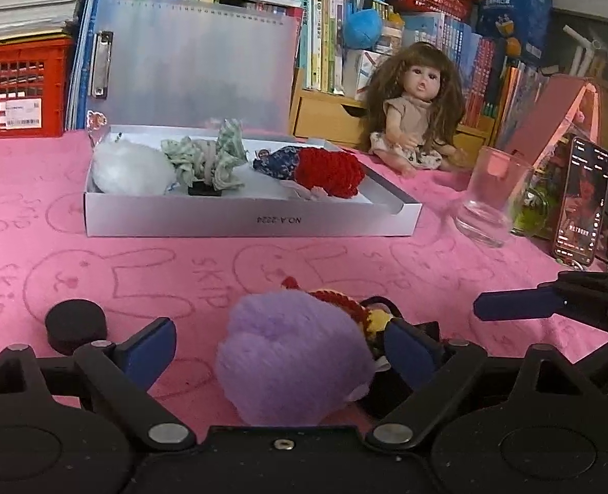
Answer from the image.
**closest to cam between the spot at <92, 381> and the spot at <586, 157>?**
The spot at <92, 381>.

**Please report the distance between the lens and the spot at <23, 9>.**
13.5 inches.

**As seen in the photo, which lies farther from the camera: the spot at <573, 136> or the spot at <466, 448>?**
The spot at <573, 136>.

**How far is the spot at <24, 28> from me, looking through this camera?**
13.8 inches.

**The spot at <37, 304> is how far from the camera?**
7.2 inches.

